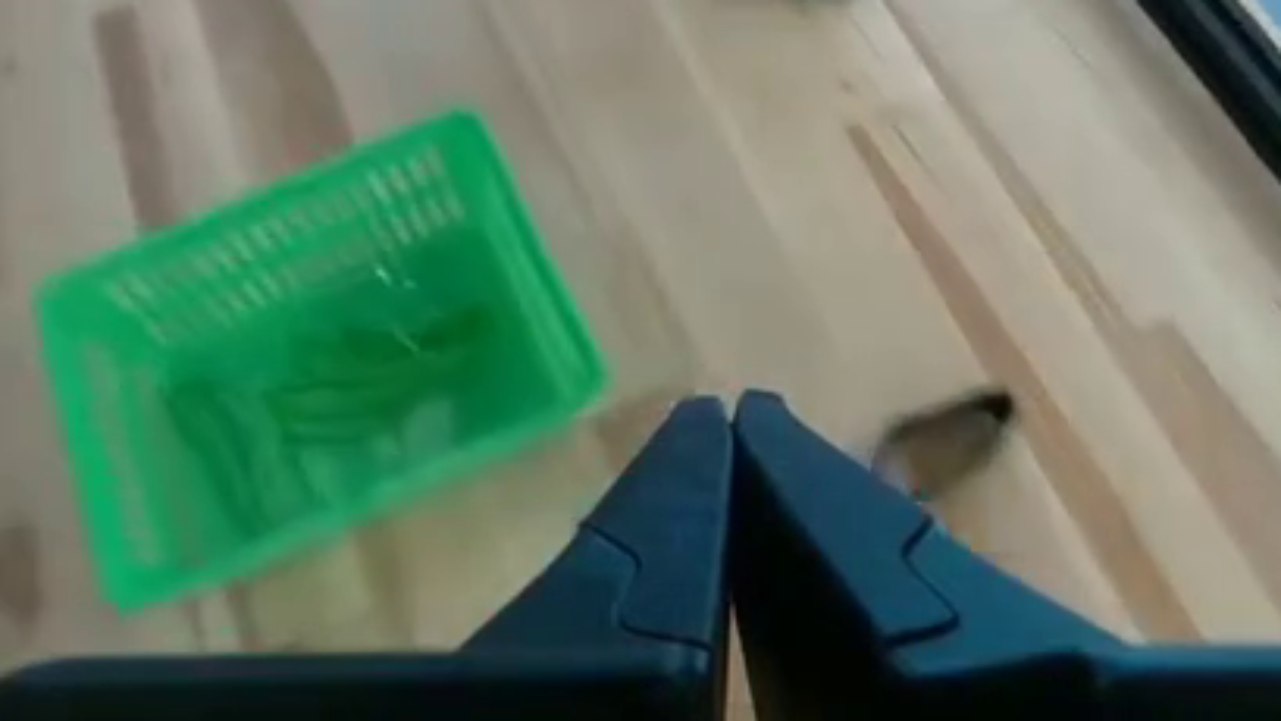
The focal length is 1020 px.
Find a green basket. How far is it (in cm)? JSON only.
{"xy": [324, 346], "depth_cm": 36.0}
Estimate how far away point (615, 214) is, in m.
0.386
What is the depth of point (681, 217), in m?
0.384
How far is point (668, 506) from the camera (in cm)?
7.6
